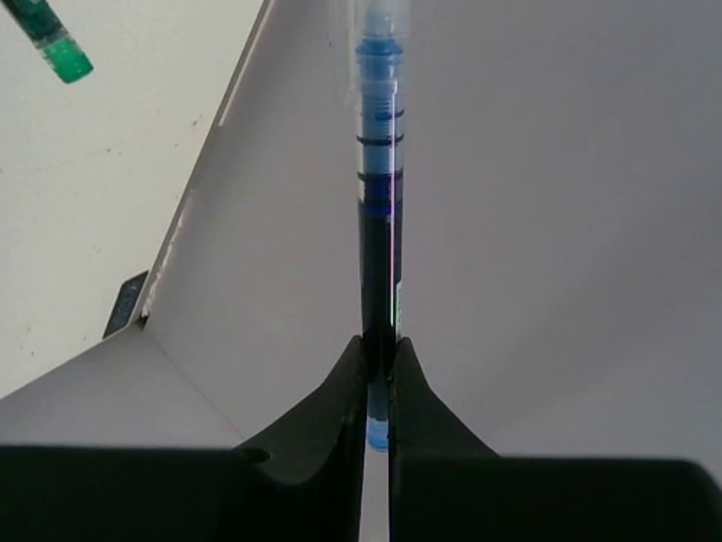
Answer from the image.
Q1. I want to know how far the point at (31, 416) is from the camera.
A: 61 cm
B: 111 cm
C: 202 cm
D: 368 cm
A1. A

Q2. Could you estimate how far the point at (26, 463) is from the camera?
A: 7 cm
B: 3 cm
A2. B

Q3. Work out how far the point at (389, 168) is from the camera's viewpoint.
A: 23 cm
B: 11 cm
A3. B

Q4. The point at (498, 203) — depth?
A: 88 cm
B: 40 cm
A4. B

